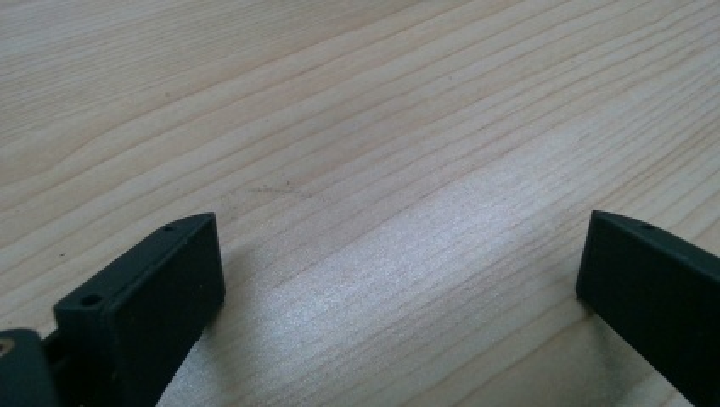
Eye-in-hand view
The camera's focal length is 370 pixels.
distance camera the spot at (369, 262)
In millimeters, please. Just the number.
126
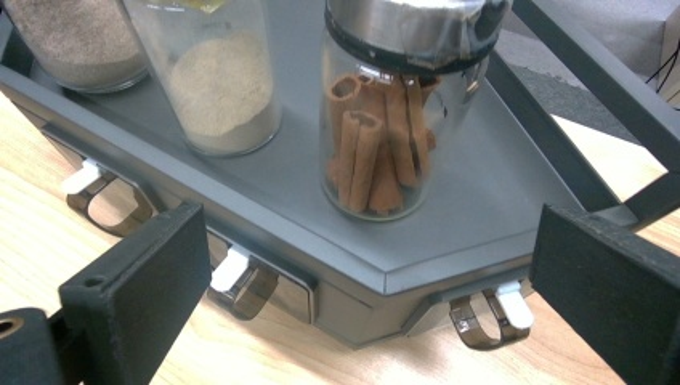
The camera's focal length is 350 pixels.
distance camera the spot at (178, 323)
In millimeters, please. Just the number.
79
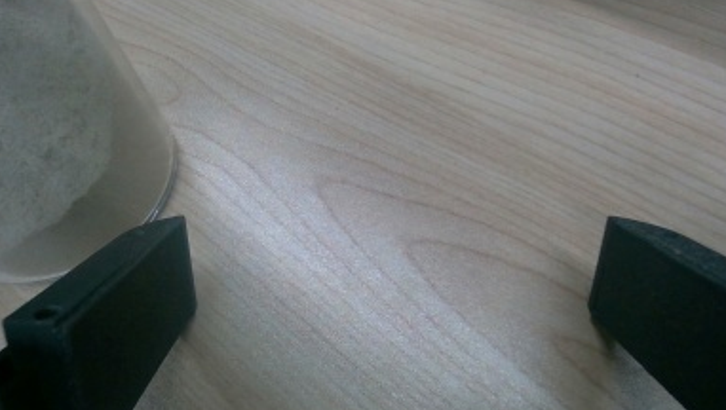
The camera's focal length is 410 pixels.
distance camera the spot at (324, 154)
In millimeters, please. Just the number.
124
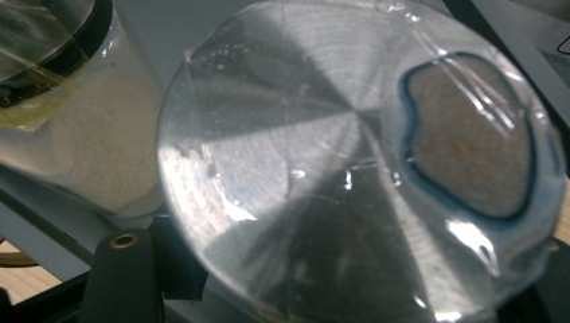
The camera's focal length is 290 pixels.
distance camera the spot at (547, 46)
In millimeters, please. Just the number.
1306
